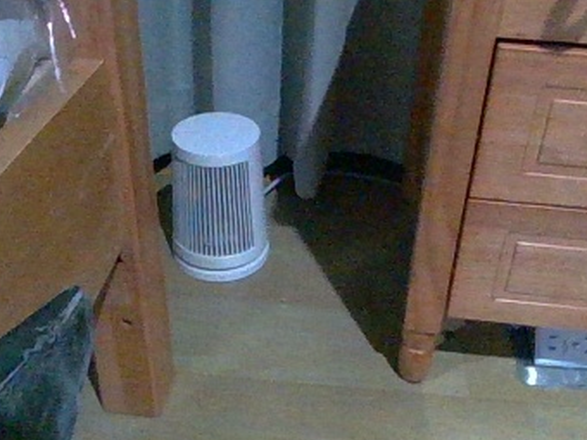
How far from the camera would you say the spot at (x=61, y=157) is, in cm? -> 41.9 centimeters
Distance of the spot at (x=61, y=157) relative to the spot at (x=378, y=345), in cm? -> 50.1 centimeters
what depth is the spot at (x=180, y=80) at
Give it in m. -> 0.886 meters
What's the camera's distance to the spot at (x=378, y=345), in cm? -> 81.7 centimeters
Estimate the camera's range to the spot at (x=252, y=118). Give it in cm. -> 91.7 centimeters
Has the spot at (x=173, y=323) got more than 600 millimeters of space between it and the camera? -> yes
